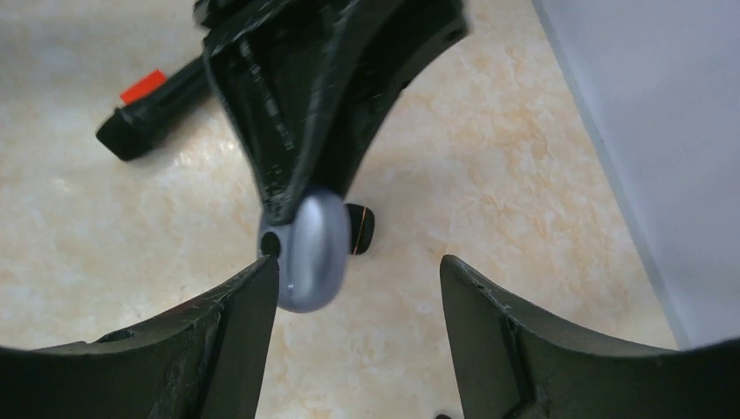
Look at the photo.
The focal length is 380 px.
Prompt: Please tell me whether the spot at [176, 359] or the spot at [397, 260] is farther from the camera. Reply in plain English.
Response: Between the spot at [176, 359] and the spot at [397, 260], the one lying at greater depth is the spot at [397, 260].

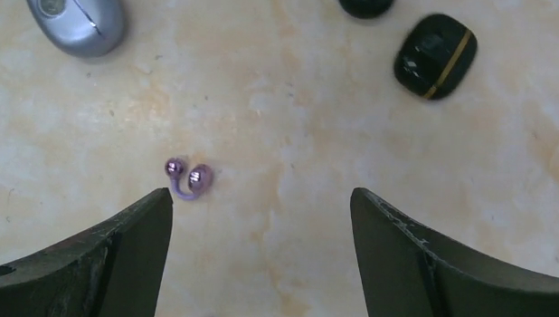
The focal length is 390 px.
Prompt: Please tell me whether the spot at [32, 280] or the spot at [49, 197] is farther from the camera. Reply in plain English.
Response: Between the spot at [32, 280] and the spot at [49, 197], the one lying at greater depth is the spot at [49, 197].

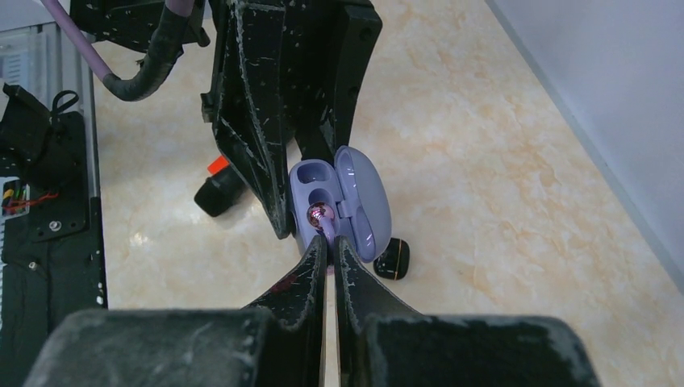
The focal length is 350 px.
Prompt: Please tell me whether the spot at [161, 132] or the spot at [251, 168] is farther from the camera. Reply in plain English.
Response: Between the spot at [161, 132] and the spot at [251, 168], the one lying at greater depth is the spot at [161, 132].

